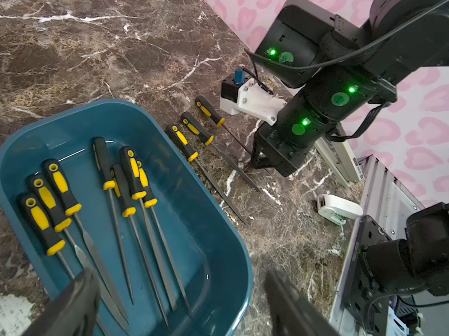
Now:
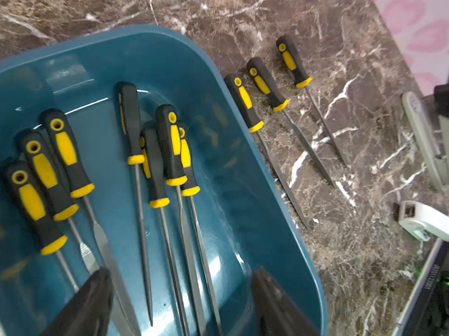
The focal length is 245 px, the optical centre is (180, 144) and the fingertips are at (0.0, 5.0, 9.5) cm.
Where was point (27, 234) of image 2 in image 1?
[37, 240]
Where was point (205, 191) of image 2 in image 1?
[161, 202]
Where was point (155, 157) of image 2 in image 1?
[122, 182]
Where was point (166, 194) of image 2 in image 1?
[132, 205]
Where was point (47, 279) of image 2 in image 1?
[52, 273]
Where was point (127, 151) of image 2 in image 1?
[102, 181]
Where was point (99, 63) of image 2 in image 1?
[78, 126]
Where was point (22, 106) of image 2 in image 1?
[29, 159]
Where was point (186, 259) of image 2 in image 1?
[154, 252]
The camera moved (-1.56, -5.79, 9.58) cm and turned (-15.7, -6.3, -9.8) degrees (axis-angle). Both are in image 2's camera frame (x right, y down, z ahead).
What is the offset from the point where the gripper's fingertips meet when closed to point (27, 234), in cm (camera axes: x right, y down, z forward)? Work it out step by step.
Match in image 1: (37, 240)
Lens distortion: small
With the camera's turn undone = (37, 240) rotated by (15.7, 6.3, 9.8) degrees = (70, 145)
Parallax in y = 145 − 234 = -89 px
Pixels from centre = 145 − 144 = 1 px
Depth = (focal length × move down − pixels from centre × move ahead) / parallax = (245 × (-5.79) − 1 × 9.58) / (-89) = (-1418.55 − 9.58) / (-89) = -1428.13 / (-89) = 16.0 cm
Right of the camera ≈ -9.9 cm
Down from the camera ≈ 5.5 cm
From the fingertips = (right, down, depth) − fingertips = (-9.9, 5.5, 16.0) − (0.0, 5.0, 9.5) = (-9.9, 0.5, 6.5) cm
Would closing now pinch that exact spot? no
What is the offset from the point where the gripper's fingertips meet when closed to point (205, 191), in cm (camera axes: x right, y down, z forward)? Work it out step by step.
Match in image 1: (161, 202)
Lens distortion: small
With the camera's turn undone = (161, 202) rotated by (15.7, 6.3, 9.8) degrees = (184, 132)
Parallax in y = 132 − 191 = -59 px
Pixels from centre = 132 − 144 = -12 px
Depth = (focal length × move down − pixels from centre × move ahead) / parallax = (245 × (-5.79) − (-12) × 9.58) / (-59) = (-1418.55 − (-114.96)) / (-59) = -1303.59 / (-59) = 22.1 cm
Right of the camera ≈ 2.2 cm
Down from the camera ≈ 4.0 cm
From the fingertips = (right, down, depth) − fingertips = (2.2, 4.0, 22.1) − (0.0, 5.0, 9.5) = (2.2, -1.0, 12.6) cm
Would closing now pinch that exact spot? no
